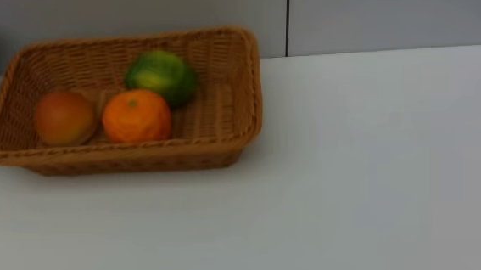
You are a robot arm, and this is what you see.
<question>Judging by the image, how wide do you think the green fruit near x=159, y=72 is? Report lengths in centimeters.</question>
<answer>Maybe 5.0 centimeters.</answer>
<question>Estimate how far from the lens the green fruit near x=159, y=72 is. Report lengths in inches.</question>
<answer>Maybe 22.5 inches.</answer>
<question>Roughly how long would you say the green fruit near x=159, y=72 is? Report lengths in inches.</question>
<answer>Somewhere around 3.0 inches.</answer>
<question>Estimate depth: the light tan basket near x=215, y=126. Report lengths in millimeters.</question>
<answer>589 millimeters, roughly.</answer>
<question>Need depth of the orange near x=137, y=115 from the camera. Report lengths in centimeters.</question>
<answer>Depth: 53.2 centimeters.</answer>
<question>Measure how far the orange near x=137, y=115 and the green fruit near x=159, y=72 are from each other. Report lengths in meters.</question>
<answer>Around 0.069 meters.</answer>
